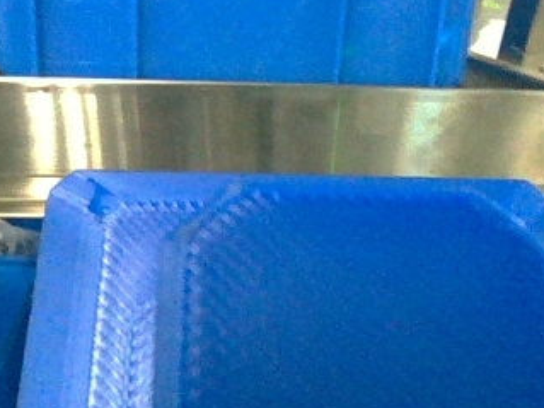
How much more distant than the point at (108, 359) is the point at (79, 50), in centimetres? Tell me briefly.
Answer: Close to 38.8 cm.
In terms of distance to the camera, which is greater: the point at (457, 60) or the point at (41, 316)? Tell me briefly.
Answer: Looks like the point at (457, 60).
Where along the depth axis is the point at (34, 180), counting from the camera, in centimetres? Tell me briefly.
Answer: About 46.4 cm.
